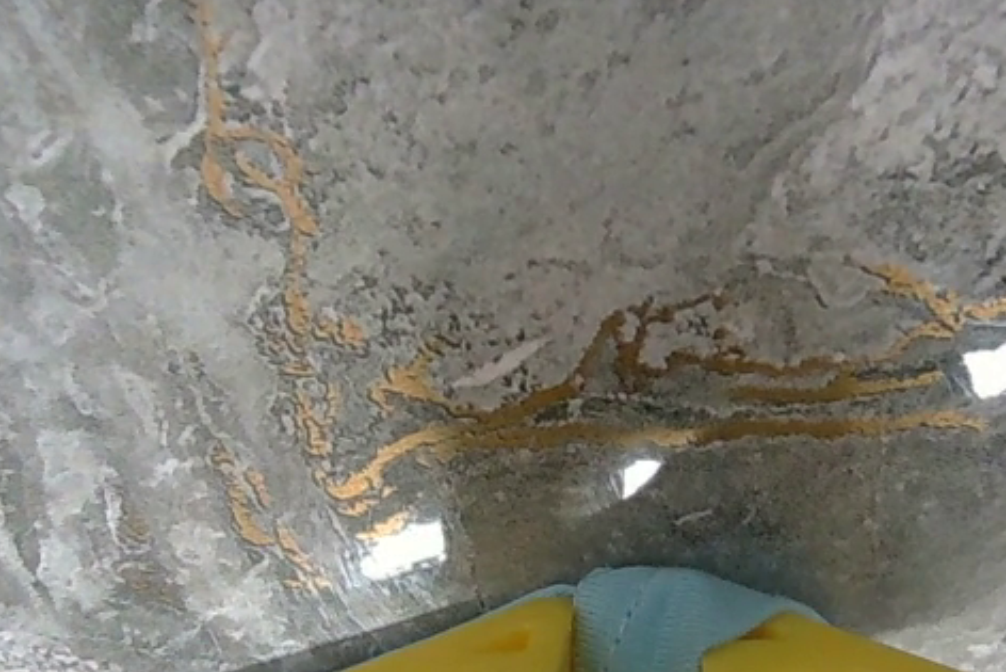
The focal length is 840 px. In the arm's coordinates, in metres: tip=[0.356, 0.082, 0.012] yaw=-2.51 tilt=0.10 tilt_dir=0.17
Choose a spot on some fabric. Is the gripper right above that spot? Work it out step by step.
Fabric: at (648, 624)
Going straight down, the gripper lands at: (630, 632)
Error right in the image ≈ 0.003 m
Error up in the image ≈ 0.008 m
Image right, in the arm's axes = (cos(yaw), sin(yaw)) = (cos(-2.51), sin(-2.51)) = (-0.807, -0.590)
Image up, in the arm's axes = (-sin(yaw), cos(yaw)) = (0.590, -0.807)
Move = error right × image right + error up × image up = 0.003 × (-0.807, -0.590) + 0.008 × (0.590, -0.807) = (0.002, -0.008) m
Target = tip + move = (0.356, 0.082) + (0.002, -0.008) = (0.358, 0.074) m
Length of the move = √(0.002² + (-0.008)²) = 0.008 m
Lined up (within 0.02 m)? 0.008 < 0.02, so yes
